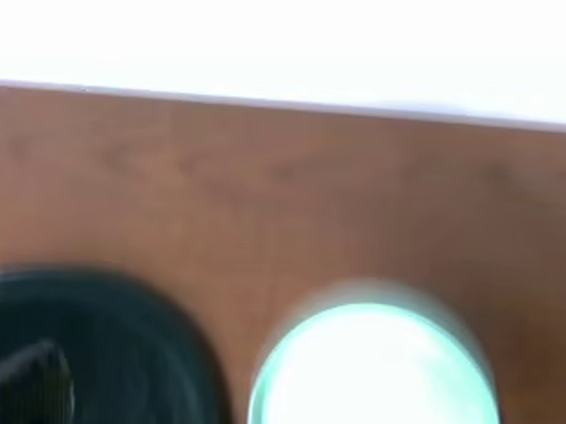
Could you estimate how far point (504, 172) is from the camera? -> Estimated at 606 millimetres.
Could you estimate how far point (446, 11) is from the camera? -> Estimated at 539 millimetres.
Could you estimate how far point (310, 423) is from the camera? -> Estimated at 457 millimetres.
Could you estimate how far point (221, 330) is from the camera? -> Estimated at 527 millimetres.
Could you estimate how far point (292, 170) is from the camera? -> Estimated at 633 millimetres.
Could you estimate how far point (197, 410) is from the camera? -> Estimated at 471 millimetres.
